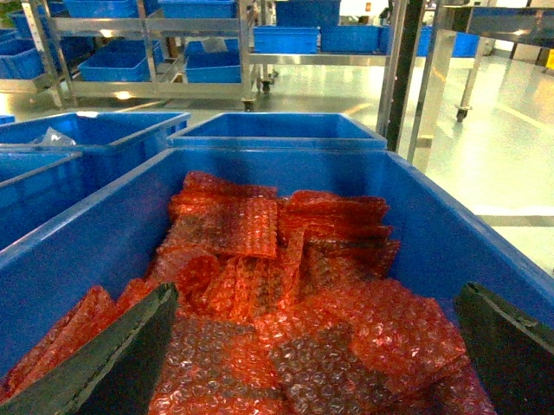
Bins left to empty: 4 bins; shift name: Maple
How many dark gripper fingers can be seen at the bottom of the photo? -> Two dark gripper fingers can be seen.
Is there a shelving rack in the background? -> Yes, there is a rack holding bins in the background.
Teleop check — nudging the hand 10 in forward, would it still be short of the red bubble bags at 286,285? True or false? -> False.
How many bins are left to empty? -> 4 bins
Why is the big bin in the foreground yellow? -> The big bin in the foreground is blue, not yellow.
